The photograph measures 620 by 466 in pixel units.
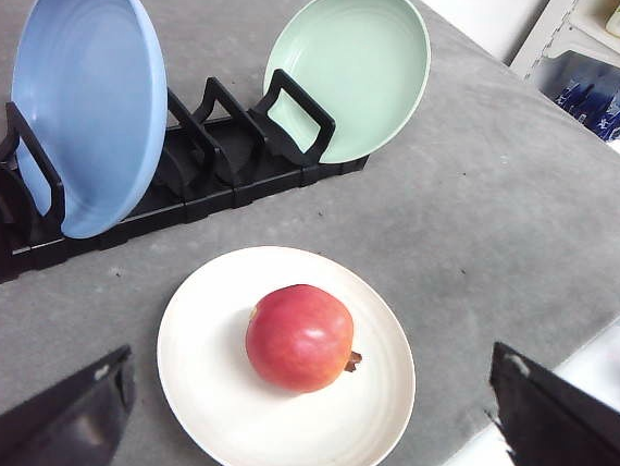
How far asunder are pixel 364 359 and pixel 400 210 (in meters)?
0.218

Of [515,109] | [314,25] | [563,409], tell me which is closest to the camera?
[563,409]

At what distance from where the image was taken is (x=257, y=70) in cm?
69.8

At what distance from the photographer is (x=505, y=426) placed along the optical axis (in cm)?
11.3

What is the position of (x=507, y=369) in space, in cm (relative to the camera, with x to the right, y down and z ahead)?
(4.4, 3.1, 11.0)

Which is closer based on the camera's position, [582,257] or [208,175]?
[208,175]

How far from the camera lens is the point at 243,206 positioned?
50.9 cm

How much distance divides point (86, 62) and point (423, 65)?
1.063ft

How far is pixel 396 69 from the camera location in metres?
0.547

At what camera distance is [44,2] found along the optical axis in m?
0.414

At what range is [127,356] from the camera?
0.377 ft

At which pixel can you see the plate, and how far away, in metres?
(203, 416), 0.348 metres

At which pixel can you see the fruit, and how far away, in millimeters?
(298,336), 342 millimeters

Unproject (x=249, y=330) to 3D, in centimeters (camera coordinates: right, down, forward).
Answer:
(-4.5, 7.2, 36.4)

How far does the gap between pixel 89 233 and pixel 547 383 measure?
0.353m

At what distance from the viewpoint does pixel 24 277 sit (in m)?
0.387

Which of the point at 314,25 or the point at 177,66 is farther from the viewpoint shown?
the point at 177,66

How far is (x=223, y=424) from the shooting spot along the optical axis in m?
0.351

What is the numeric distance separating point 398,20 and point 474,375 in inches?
14.76
